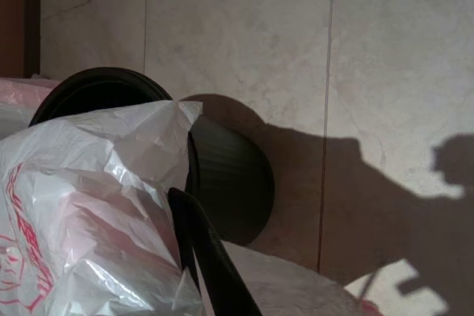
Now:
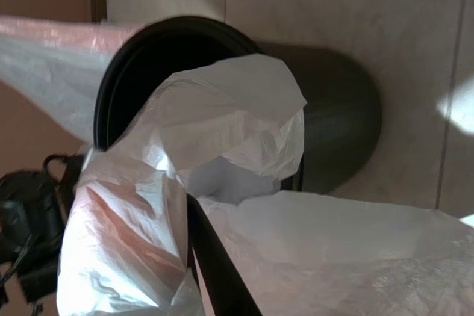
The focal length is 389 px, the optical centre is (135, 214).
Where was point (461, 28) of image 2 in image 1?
[327, 106]
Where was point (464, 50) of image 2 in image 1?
[330, 123]
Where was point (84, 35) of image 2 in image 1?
[2, 89]
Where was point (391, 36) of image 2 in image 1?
[277, 107]
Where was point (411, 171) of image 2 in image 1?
[297, 224]
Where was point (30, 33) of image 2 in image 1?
out of view
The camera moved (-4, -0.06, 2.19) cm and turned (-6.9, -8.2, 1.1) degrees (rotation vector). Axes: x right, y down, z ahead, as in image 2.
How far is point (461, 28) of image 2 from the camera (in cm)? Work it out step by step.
Match in image 1: (327, 106)
Lens distortion: too large to triangulate
Estimated depth ≈ 40.4 cm
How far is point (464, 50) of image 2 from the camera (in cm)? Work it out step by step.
Match in image 1: (330, 123)
Lens distortion: too large to triangulate
Estimated depth ≈ 40.4 cm
